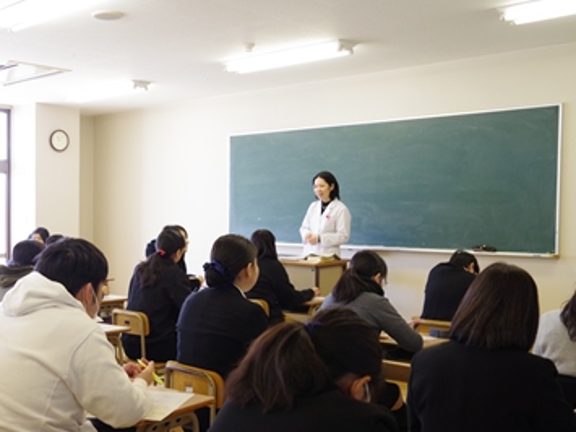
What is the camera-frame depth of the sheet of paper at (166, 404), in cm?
240.1
